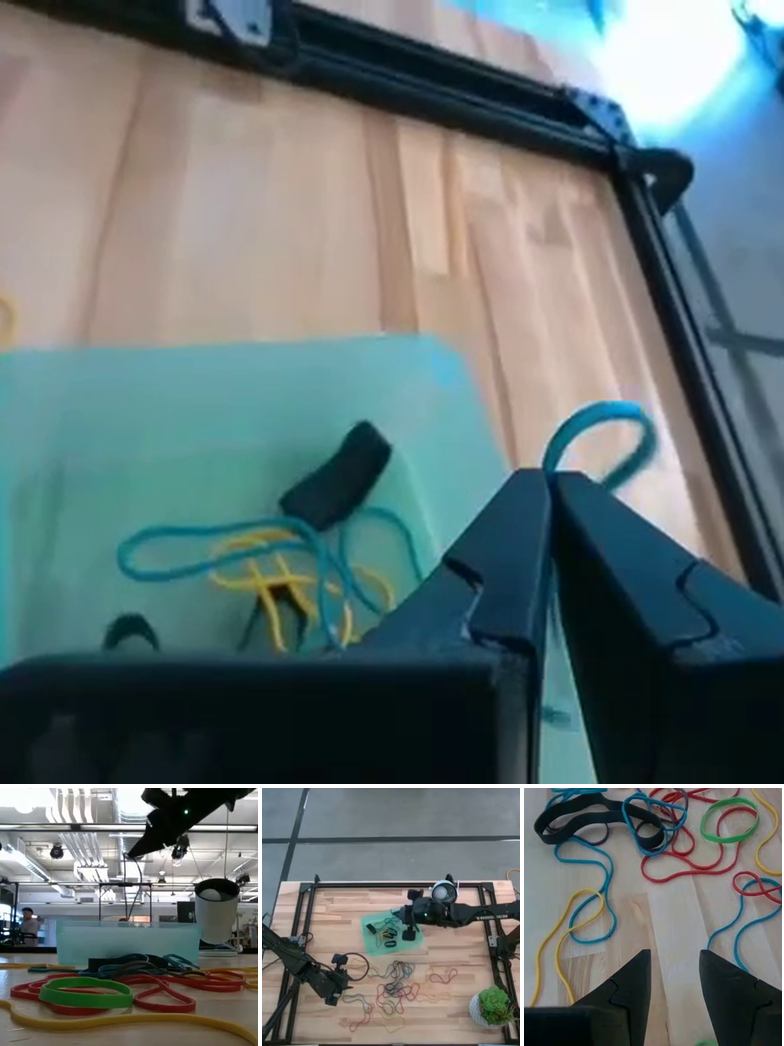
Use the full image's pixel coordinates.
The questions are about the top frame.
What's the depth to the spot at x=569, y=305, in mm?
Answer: 460 mm.
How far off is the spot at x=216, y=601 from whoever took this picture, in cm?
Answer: 29.4 cm.
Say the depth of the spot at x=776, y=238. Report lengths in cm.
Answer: 235.2 cm.
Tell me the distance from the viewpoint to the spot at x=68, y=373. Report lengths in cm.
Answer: 26.0 cm.
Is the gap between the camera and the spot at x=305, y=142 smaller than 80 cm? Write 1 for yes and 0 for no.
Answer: 1
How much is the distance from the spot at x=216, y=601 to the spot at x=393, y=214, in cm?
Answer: 26.4 cm.
